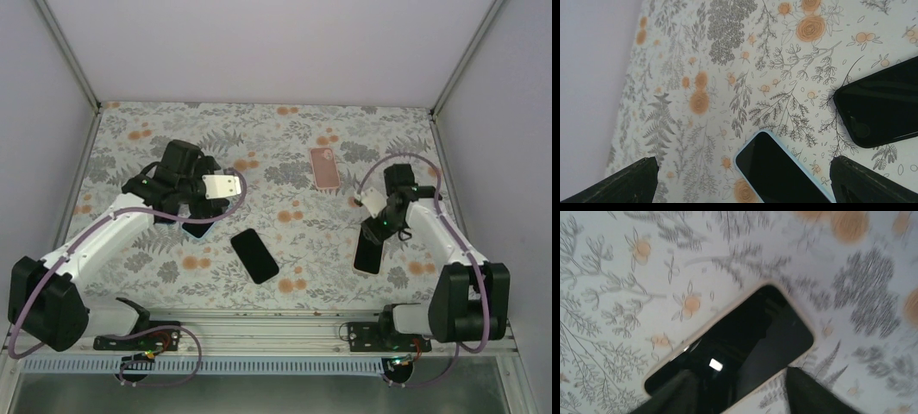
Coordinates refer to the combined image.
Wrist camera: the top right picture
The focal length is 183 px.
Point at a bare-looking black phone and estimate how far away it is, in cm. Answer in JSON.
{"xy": [883, 108], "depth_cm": 20.0}
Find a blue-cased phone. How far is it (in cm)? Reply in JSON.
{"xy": [779, 173], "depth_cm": 24.3}
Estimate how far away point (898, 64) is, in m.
0.20
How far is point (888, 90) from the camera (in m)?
0.20
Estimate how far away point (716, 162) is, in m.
0.30
